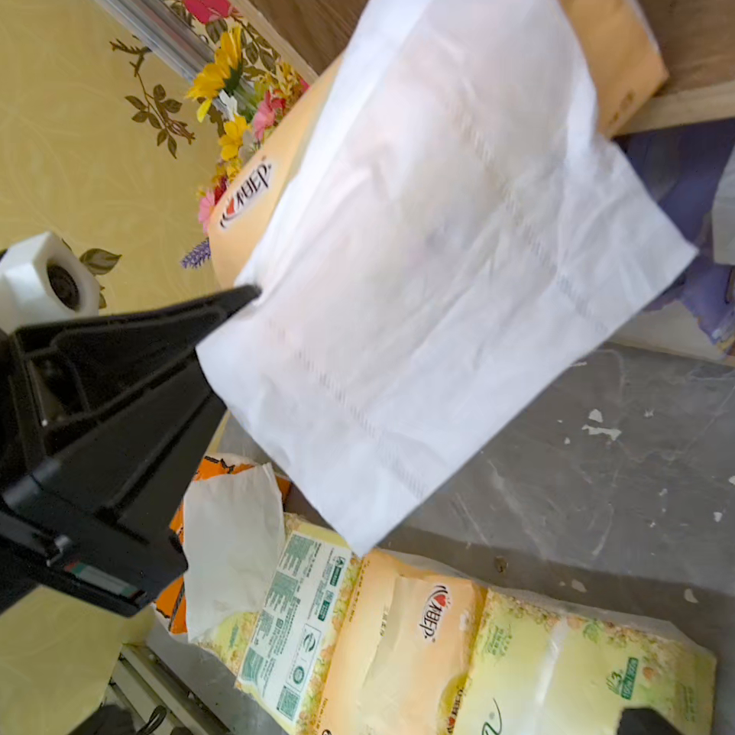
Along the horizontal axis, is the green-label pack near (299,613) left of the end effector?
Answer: Yes.
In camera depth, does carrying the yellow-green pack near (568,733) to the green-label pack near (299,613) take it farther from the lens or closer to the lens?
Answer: Farther.
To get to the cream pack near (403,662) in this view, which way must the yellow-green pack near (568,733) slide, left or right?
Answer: Left.
